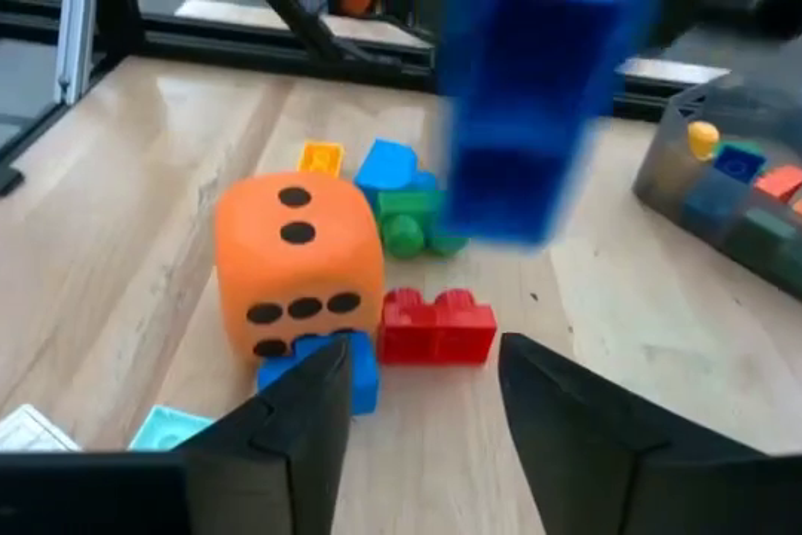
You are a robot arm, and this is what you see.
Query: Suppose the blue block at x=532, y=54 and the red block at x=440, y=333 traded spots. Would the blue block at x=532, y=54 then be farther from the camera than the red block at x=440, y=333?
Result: Yes
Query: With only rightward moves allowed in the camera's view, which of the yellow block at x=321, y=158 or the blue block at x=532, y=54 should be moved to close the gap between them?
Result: The yellow block
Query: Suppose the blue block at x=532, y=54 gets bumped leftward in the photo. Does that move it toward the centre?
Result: Yes
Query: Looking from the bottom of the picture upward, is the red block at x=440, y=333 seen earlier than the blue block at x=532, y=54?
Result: Yes
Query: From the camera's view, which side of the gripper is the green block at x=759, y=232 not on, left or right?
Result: Left
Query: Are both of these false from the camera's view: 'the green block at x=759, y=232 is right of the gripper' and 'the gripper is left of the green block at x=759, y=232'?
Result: No
